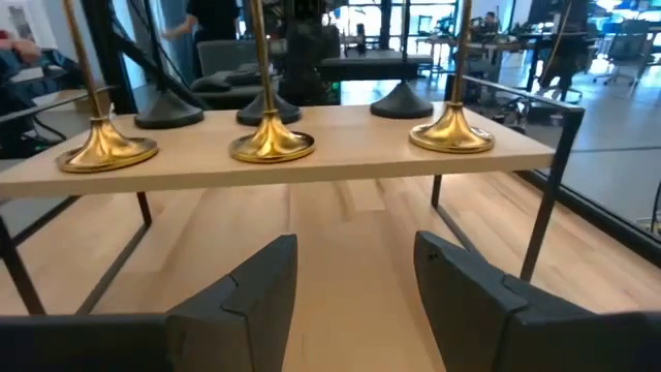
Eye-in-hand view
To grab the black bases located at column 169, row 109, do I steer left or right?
left

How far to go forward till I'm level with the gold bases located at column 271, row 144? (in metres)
0.142 metres

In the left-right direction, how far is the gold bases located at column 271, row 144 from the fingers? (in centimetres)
left: 5.1 centimetres

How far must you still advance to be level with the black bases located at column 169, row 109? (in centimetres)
26.4 centimetres

